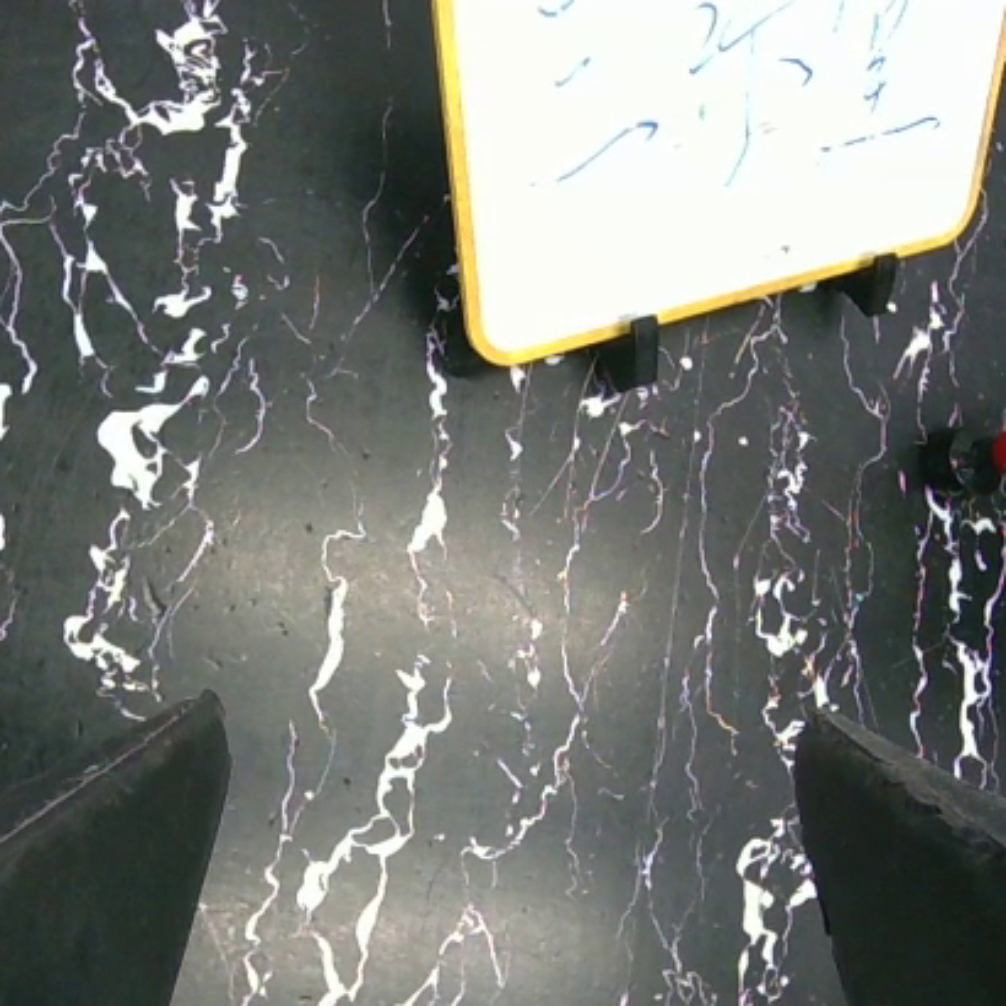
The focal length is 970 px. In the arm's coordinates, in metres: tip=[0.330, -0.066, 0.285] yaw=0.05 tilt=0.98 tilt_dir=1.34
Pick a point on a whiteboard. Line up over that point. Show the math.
Whiteboard: pixel (668, 160)
Spot straight below the gripper: (268, 670)
Offset right in the image ≈ 0.148 m
Offset up in the image ≈ 0.213 m
Image right, in the arm's axes = (cos(yaw), sin(yaw)) = (cos(0.05), sin(0.05)) = (0.999, 0.050)
Image up, in the arm's axes = (-sin(yaw), cos(yaw)) = (-0.050, 0.999)
Move = offset right × image right + offset up × image up = 0.148 × (0.999, 0.050) + 0.213 × (-0.050, 0.999) = (0.137, 0.220) m
New position = tip + move = (0.330, -0.066) + (0.137, 0.220) = (0.467, 0.154) m
Length of the move = √(0.137² + 0.220²) = 0.259 m
Lined up to begin with (within 0.02 m)? 0.259 ≥ 0.02, so no
